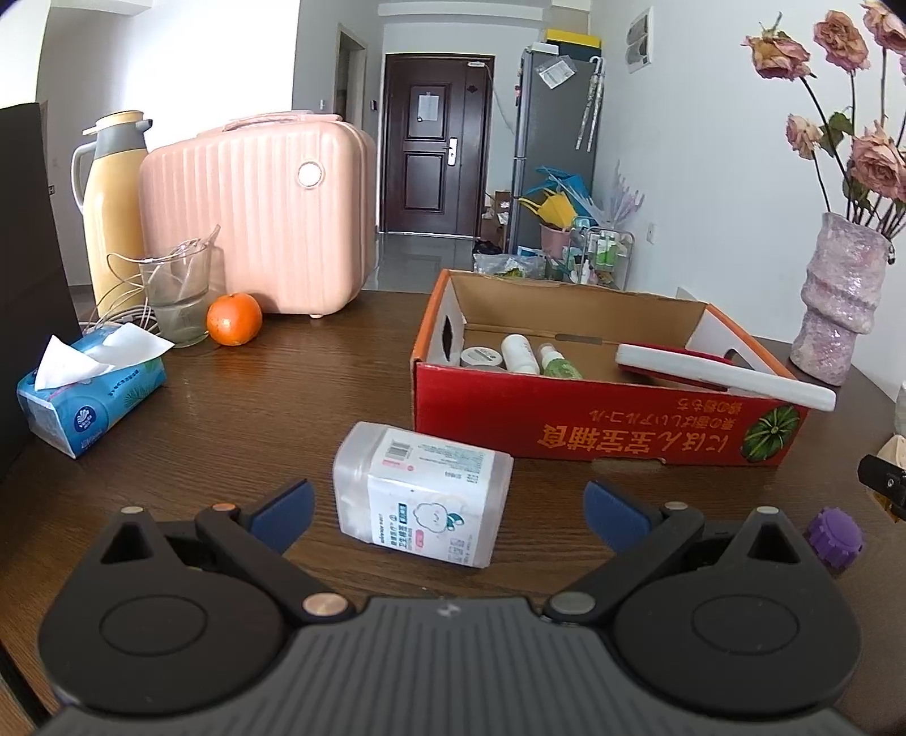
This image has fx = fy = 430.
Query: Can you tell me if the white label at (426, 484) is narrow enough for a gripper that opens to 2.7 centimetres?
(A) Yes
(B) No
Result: B
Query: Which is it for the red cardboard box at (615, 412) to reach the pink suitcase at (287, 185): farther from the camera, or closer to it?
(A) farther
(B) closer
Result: A
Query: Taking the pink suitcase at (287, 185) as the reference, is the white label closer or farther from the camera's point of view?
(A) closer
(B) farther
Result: A
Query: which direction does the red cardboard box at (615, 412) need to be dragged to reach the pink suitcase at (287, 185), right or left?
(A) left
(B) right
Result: A
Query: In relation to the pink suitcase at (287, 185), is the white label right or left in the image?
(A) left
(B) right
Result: B
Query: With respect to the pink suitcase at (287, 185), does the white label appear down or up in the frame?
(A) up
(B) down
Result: B
